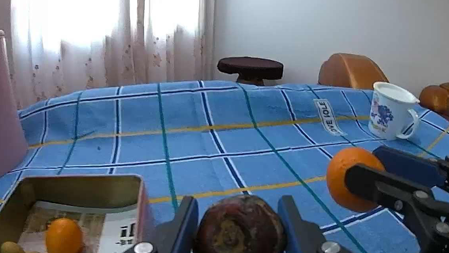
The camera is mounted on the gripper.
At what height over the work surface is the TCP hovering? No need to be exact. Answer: 83 mm
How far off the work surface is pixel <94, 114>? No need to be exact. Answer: 30 mm
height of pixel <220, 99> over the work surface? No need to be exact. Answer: 39 mm
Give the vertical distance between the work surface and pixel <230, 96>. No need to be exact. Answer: 43 mm
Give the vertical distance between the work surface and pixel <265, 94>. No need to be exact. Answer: 46 mm
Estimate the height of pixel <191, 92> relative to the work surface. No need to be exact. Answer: 50 mm
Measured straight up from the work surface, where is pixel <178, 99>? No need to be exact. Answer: 41 mm
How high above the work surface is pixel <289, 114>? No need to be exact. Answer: 18 mm
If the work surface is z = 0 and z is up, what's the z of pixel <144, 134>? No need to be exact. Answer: 0 mm
